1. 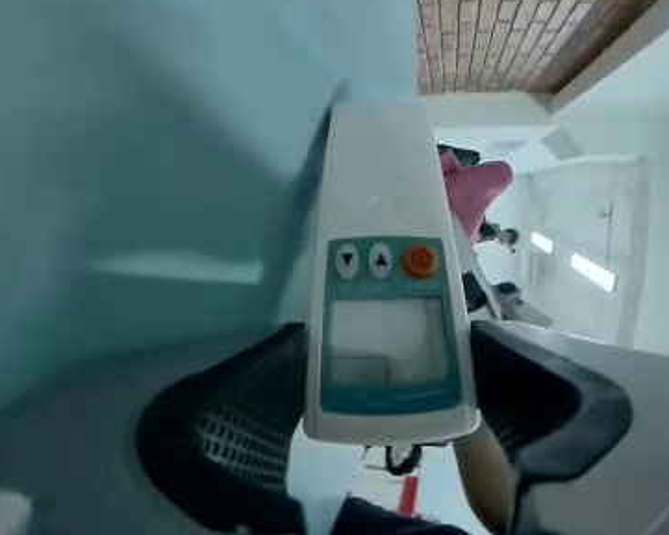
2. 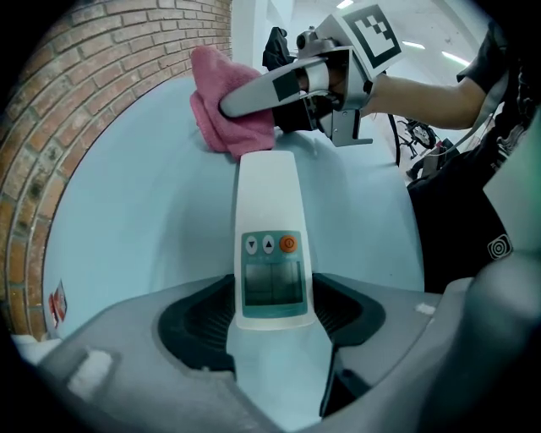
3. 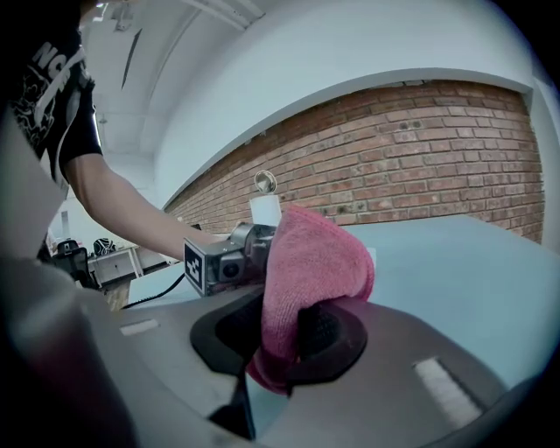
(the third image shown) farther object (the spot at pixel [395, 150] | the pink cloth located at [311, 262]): the spot at pixel [395, 150]
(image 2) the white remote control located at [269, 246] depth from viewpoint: 8.9 cm
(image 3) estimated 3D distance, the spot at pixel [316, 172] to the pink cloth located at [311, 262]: 66.6 cm
